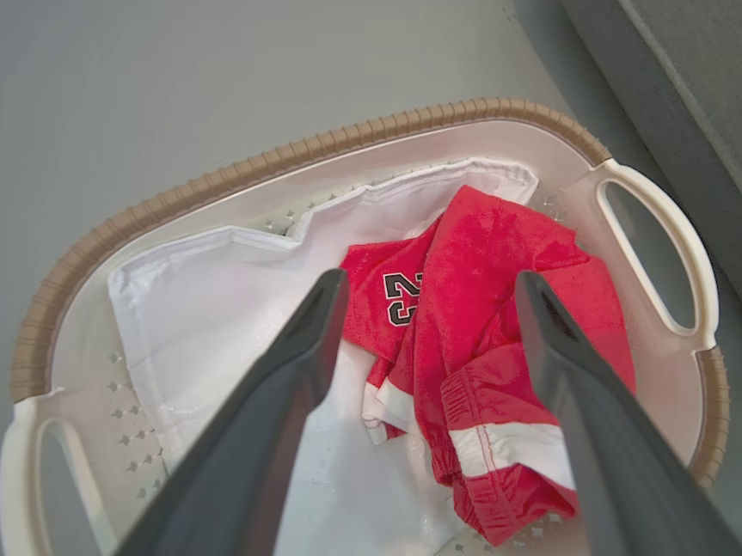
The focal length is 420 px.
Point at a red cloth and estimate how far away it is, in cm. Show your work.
Pixel: (448, 384)
Edge pixels: (436, 220), (551, 510)
Apparent span = √((551 − 436)² + (510 − 220)²) = 312 px
Actual span ≈ 16.3 cm
Distance from the camera = focal length × actual span ÷ apparent span = 420 × 16.3 ÷ 312 = 21.9 cm
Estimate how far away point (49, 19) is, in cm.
32.9
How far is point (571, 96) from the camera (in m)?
0.438
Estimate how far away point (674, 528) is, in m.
0.052
